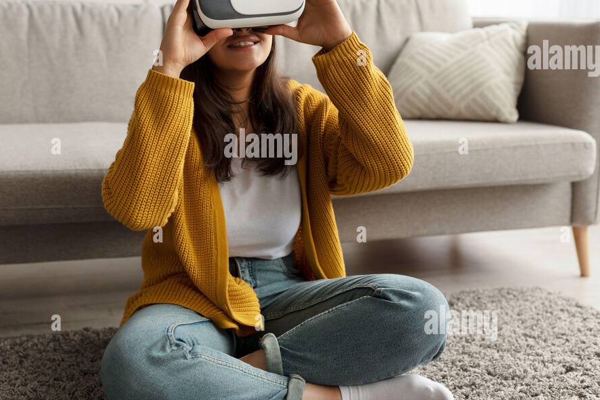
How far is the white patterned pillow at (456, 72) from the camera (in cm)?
226.4
